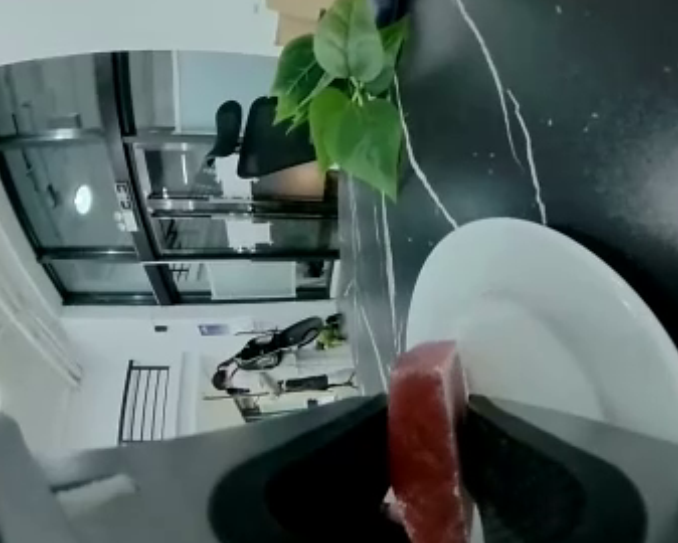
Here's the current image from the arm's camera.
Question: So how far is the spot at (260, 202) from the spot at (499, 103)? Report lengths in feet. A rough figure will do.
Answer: That's roughly 13 feet.

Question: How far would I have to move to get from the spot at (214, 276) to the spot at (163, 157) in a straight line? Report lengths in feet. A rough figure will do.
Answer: It's about 6 feet.

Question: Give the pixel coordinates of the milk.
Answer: No milk in view, so I can't say.

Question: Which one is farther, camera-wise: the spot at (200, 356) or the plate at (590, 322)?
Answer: The spot at (200, 356) is more distant.

